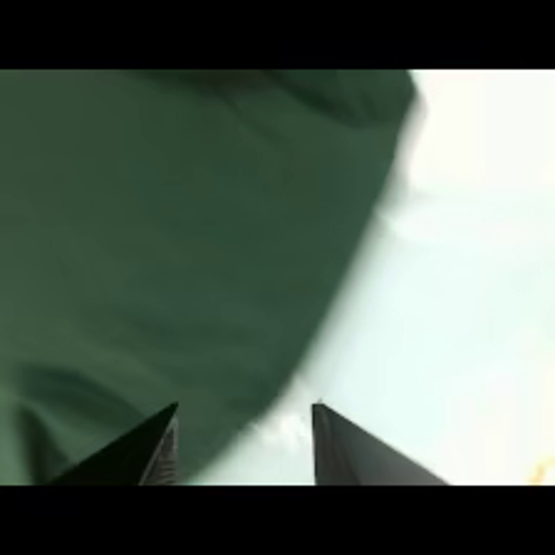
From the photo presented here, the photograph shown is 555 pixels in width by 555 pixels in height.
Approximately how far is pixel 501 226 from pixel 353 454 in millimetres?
133

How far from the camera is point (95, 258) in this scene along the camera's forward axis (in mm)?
336

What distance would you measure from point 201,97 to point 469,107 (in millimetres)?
122

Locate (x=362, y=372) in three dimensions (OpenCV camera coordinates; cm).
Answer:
(6.0, 3.1, 27.7)

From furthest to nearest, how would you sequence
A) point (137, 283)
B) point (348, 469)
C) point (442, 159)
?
point (137, 283) → point (442, 159) → point (348, 469)

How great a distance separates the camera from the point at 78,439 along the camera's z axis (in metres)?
0.392

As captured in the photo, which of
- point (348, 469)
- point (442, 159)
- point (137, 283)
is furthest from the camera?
point (137, 283)

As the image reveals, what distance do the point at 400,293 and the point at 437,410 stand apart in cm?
5.8

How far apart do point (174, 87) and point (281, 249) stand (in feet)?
0.312

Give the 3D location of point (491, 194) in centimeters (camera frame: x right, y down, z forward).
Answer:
(10.2, -4.6, 23.2)

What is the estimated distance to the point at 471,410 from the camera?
0.847 feet

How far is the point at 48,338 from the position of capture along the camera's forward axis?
0.376 metres

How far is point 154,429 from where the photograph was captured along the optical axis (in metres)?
0.166

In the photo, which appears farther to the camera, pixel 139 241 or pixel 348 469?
pixel 139 241

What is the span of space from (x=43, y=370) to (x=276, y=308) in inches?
7.24

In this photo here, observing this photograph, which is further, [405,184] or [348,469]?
[405,184]

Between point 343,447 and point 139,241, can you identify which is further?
point 139,241

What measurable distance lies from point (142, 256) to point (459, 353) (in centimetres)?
17.5

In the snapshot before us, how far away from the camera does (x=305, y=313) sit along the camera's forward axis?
0.285 m

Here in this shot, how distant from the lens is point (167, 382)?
1.133ft

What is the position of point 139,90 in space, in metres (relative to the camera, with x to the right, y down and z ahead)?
(-0.051, -0.111, 0.288)

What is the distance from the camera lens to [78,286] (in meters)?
0.350

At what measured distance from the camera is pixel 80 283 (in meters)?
0.348
